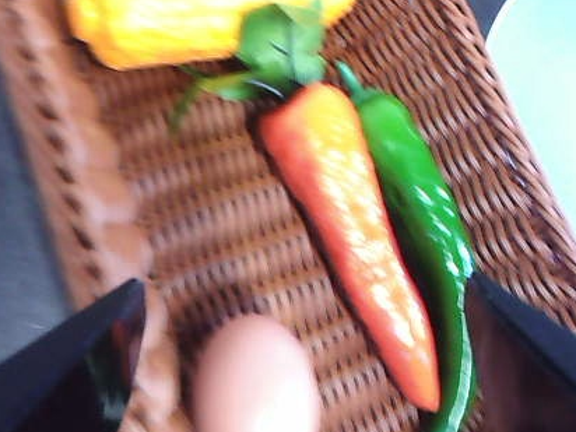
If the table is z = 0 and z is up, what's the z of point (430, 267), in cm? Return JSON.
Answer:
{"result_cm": 3}
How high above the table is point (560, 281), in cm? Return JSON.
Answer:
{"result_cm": 6}
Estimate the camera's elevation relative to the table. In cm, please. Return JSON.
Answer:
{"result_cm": 26}
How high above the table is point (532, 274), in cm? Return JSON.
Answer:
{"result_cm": 5}
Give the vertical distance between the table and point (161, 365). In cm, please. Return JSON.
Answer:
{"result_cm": 4}
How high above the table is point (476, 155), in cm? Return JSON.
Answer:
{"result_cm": 5}
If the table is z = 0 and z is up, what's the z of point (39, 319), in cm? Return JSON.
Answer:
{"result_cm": 0}
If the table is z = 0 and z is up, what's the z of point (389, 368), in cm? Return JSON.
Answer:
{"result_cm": 2}
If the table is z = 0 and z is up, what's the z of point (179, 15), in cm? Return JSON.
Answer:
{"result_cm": 6}
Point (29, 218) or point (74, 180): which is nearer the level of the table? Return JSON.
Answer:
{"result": "point (29, 218)"}
